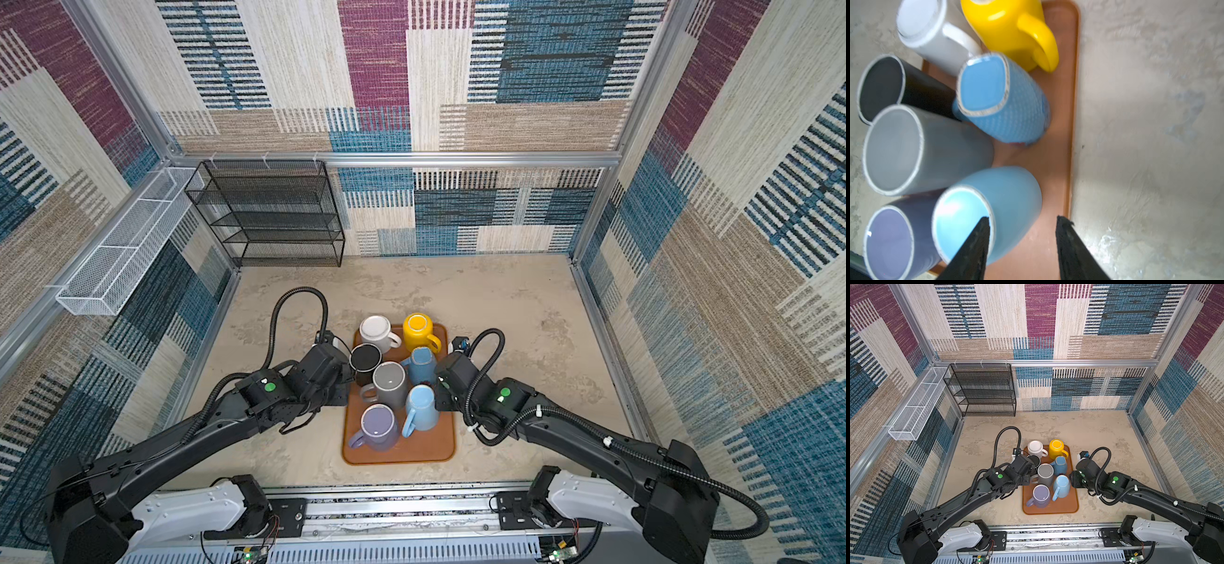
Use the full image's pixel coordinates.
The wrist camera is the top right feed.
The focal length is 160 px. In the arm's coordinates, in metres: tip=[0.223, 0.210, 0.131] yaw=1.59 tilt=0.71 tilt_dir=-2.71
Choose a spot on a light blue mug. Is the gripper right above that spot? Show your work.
Light blue mug: pixel (1007, 188)
Spot straight below the gripper: (1050, 196)
Offset right in the picture ≈ -0.026 m
Offset up in the picture ≈ 0.015 m
Picture right, in the arm's axes = (cos(yaw), sin(yaw)) = (cos(1.59), sin(1.59)) = (-0.019, 1.000)
Picture up, in the arm's axes = (-sin(yaw), cos(yaw)) = (-1.000, -0.019)
Move = offset right × picture right + offset up × picture up = -0.026 × (-0.019, 1.000) + 0.015 × (-1.000, -0.019) = (-0.015, -0.026) m
Target = tip + move = (0.223, 0.210) + (-0.015, -0.026) = (0.208, 0.184) m
Length of the move = √((-0.015)² + (-0.026)²) = 0.030 m
Lined up (within 0.02 m)? 0.030 ≥ 0.02, so no
